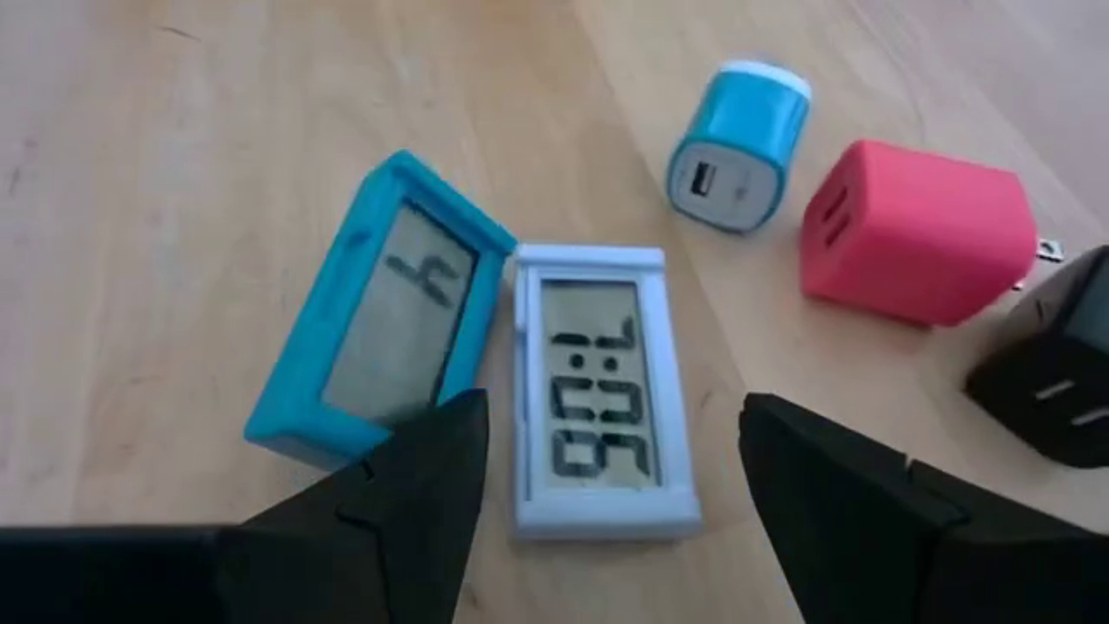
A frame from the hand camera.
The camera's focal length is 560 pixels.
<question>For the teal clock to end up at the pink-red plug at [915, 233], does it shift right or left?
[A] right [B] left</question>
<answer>A</answer>
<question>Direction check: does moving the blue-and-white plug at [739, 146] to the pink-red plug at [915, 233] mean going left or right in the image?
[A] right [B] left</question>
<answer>A</answer>
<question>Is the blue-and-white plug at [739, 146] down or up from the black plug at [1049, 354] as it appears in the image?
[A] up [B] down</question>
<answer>A</answer>
